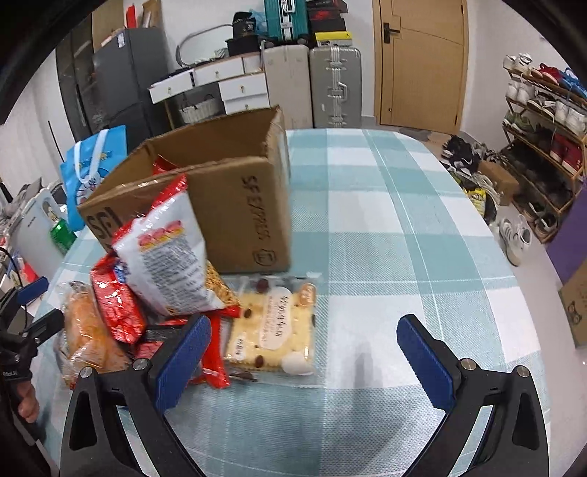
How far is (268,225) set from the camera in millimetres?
179

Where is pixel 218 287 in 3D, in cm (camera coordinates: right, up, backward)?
(-6.3, -4.0, -17.8)

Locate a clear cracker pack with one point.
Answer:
(275, 330)

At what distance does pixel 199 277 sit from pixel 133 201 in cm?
9.4

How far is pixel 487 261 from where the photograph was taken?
19.8cm

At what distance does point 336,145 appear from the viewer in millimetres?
452

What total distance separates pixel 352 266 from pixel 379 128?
2.37 metres

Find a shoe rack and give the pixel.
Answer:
[544, 139]

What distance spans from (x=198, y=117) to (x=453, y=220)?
2.32 m

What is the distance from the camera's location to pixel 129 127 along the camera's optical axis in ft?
5.73

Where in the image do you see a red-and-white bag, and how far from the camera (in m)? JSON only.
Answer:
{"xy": [168, 264], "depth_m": 0.143}

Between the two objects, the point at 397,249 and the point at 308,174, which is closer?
the point at 397,249

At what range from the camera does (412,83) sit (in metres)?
1.73

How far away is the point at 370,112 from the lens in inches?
82.24

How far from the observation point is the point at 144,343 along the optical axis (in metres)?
0.14

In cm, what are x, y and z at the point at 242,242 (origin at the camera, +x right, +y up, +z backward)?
(-4.5, -0.3, -19.3)

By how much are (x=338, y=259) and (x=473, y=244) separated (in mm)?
182

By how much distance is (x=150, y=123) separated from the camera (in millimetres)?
1779

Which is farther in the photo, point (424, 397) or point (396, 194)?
point (396, 194)

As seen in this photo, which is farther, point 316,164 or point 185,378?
point 316,164
